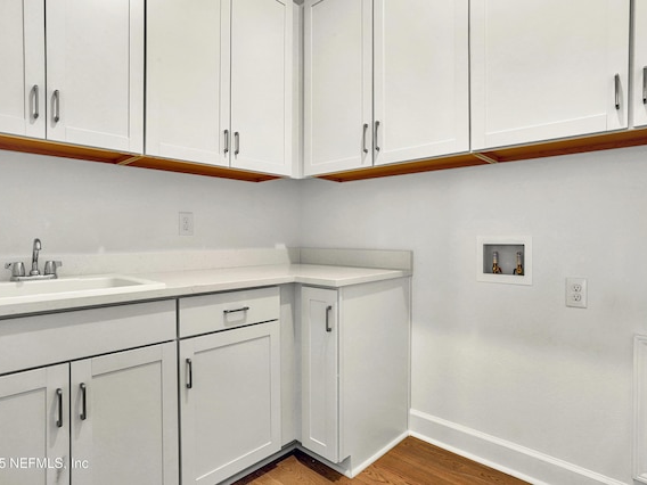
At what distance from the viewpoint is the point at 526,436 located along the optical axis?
1.71 metres

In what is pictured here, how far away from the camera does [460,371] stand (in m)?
1.92

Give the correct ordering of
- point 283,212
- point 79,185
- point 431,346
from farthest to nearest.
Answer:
1. point 283,212
2. point 431,346
3. point 79,185

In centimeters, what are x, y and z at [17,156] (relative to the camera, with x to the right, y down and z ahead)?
(-124, -35, 156)

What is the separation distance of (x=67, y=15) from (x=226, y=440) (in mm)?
1724

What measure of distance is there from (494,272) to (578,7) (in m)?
1.08

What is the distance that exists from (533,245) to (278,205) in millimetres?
1519

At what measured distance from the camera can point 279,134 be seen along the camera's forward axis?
2.05 m

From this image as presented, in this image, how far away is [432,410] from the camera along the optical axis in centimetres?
202

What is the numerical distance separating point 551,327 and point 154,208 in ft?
6.42

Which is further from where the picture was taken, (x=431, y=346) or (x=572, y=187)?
(x=431, y=346)

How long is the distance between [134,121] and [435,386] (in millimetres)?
1905

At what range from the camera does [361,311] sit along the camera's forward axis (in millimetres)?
1762

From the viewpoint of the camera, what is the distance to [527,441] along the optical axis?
1704 millimetres

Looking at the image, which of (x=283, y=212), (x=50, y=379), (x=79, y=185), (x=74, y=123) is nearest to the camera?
(x=50, y=379)

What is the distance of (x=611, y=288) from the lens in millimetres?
1487

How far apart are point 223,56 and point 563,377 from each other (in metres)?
2.09

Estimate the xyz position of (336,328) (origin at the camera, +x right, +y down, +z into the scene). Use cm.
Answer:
(6, 38, 167)

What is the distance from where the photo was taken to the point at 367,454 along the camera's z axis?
5.96 feet

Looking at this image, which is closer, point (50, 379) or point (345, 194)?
point (50, 379)

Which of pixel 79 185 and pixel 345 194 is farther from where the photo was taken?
pixel 345 194

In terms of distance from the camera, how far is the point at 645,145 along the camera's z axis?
140 cm

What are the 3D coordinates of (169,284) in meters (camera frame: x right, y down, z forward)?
(-0.61, 0.16, 1.51)
